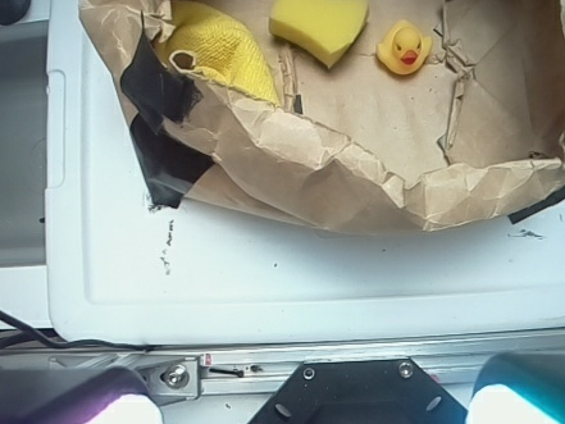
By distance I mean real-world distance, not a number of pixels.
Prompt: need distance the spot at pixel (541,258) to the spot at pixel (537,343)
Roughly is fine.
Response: 6 centimeters

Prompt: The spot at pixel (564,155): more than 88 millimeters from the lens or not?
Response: Yes

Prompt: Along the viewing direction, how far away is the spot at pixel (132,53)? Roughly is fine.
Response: 20 centimeters

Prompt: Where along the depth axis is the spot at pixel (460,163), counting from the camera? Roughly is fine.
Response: 28 centimeters

